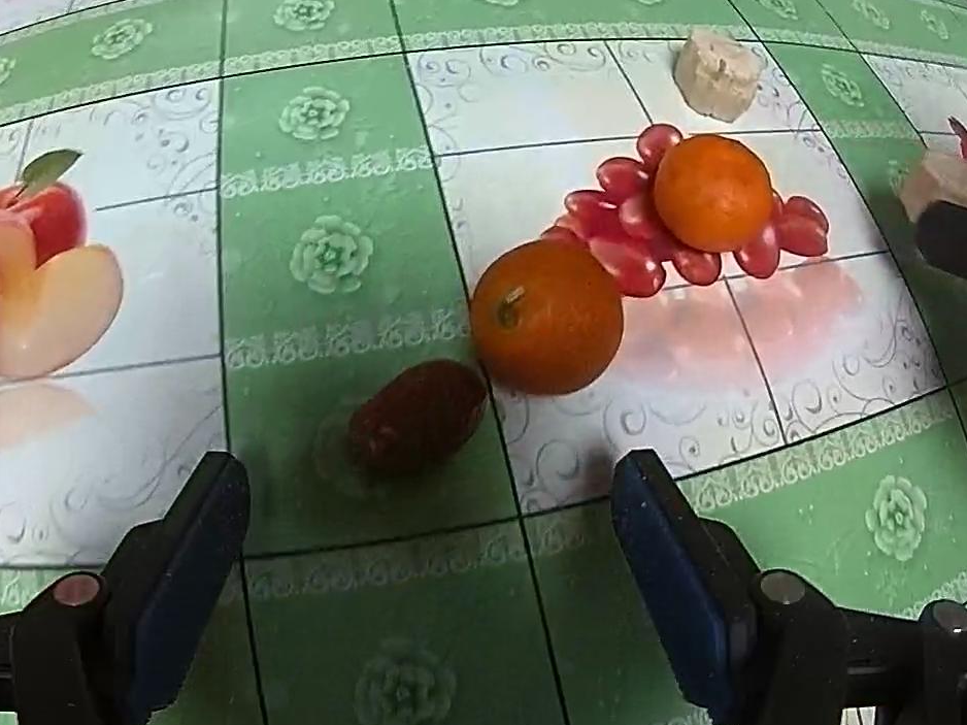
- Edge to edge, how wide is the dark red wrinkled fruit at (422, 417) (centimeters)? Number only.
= 1.9
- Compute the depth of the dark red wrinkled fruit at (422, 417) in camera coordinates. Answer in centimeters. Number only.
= 12.2
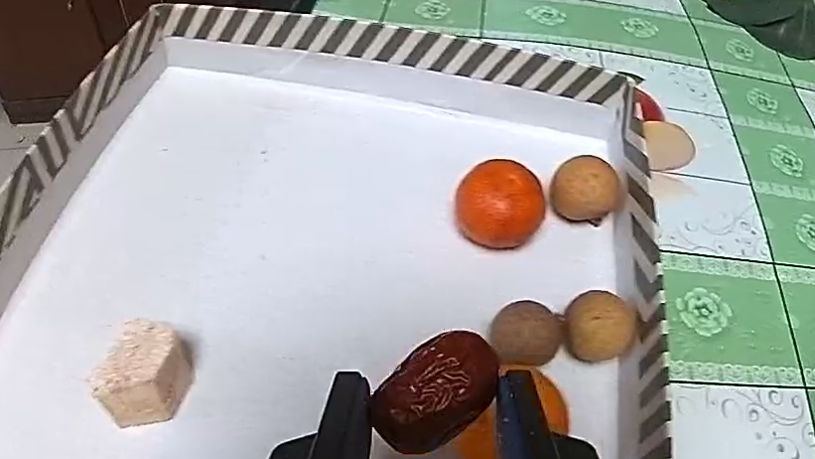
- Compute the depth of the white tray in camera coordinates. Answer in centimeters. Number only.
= 24.0
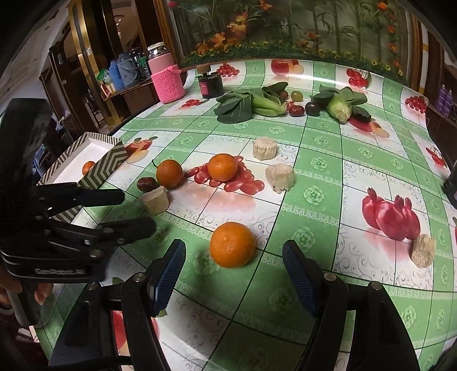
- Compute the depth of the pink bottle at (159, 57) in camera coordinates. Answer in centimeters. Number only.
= 32.0
